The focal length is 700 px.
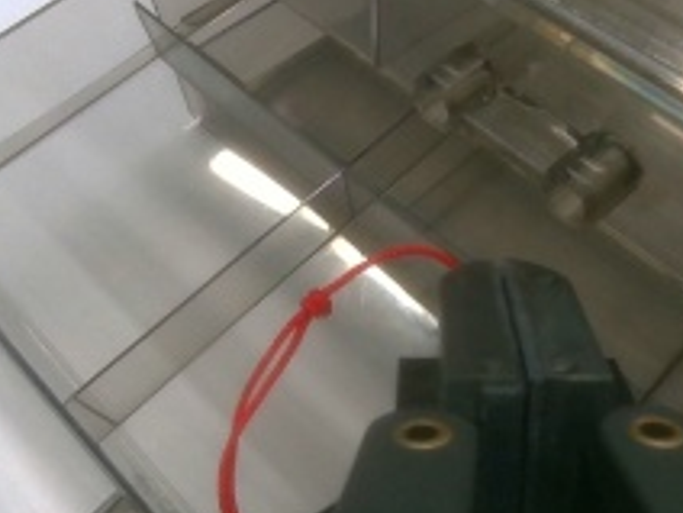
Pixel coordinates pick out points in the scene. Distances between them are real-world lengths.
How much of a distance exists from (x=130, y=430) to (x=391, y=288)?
0.07 metres

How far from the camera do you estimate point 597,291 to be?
181 millimetres

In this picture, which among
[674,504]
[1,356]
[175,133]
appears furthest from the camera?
[175,133]

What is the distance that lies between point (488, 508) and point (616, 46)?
59mm

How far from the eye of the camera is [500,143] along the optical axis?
101 millimetres

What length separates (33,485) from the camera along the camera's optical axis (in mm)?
168

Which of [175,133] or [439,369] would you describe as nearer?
[439,369]

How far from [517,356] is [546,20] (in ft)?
0.15

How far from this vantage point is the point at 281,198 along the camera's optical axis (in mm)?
206

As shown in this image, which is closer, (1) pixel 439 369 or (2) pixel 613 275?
(1) pixel 439 369

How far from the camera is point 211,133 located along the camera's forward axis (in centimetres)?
22.1

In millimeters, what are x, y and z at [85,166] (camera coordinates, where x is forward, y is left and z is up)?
(218, 74, 26)

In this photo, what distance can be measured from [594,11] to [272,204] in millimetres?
129

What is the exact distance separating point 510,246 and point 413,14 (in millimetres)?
93

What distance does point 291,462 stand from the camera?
0.543ft

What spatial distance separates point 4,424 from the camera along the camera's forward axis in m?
0.18

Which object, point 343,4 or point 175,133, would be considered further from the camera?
point 175,133

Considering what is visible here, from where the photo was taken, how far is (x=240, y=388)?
177 millimetres

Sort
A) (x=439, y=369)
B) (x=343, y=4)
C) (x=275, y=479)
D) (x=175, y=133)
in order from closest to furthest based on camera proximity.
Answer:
(x=439, y=369), (x=343, y=4), (x=275, y=479), (x=175, y=133)

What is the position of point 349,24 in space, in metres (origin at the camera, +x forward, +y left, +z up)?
(0.127, -0.002, 0.041)

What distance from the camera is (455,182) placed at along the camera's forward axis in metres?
0.20

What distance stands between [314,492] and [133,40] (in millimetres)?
118

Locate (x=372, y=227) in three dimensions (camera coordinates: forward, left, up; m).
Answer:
(0.185, -0.009, 0.008)
